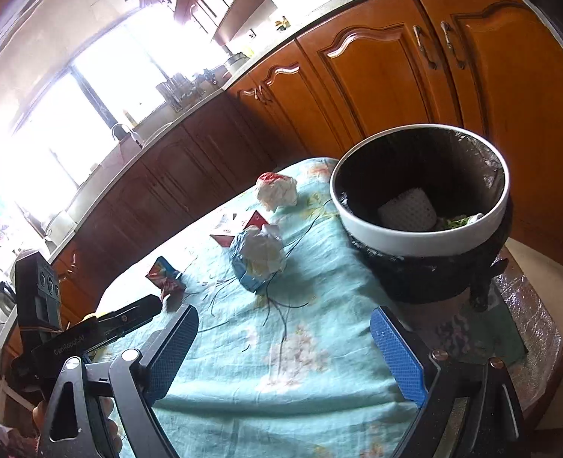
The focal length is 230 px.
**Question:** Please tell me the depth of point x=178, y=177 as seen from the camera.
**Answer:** Its depth is about 1.357 metres.

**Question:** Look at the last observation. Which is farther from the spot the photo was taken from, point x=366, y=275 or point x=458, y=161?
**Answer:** Point x=458, y=161, it's more distant.

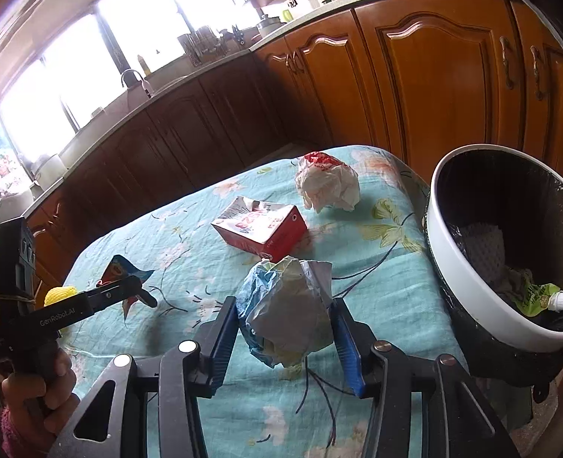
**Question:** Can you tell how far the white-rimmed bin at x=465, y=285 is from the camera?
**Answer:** That's 0.097 metres.

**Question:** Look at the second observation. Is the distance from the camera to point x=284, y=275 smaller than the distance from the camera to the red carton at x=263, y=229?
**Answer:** yes

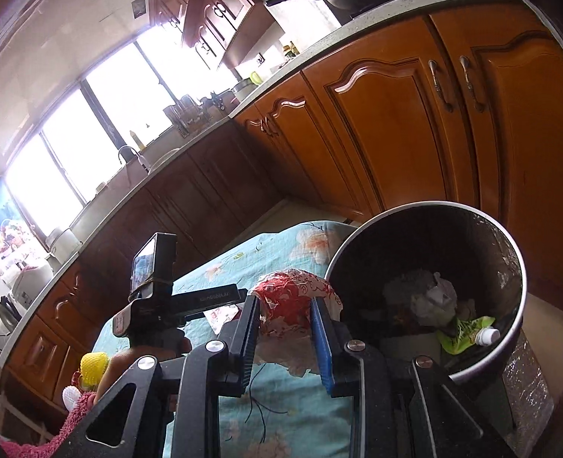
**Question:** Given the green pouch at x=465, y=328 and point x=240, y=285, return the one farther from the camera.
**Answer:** Point x=240, y=285 is the farther one.

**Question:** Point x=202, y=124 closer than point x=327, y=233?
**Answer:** no

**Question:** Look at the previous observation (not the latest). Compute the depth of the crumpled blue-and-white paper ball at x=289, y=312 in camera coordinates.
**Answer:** 0.092 metres.

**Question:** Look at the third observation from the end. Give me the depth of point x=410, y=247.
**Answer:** I'd estimate 0.154 metres.

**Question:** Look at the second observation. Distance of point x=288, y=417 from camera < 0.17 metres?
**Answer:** yes

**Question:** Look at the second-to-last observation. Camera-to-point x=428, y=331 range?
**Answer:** Close to 0.106 metres.

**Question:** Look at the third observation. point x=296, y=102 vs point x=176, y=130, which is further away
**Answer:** Point x=176, y=130, I'd say.

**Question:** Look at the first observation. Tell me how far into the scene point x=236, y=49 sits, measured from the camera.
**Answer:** The depth is 1.601 metres.

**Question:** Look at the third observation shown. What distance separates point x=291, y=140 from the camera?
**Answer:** Roughly 0.971 metres from the viewpoint.

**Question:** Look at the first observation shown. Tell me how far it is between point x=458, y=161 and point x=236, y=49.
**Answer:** Best guess: 2.165 metres.

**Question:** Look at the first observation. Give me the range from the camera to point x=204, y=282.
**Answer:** Close to 0.315 metres.

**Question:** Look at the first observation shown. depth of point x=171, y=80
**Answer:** About 1.361 metres.

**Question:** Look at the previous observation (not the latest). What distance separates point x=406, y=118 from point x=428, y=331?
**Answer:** Around 0.655 metres.

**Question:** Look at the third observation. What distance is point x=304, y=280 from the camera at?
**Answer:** It's 0.116 metres away.

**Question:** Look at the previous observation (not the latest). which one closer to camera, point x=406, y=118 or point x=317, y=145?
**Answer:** Point x=406, y=118 is in front.

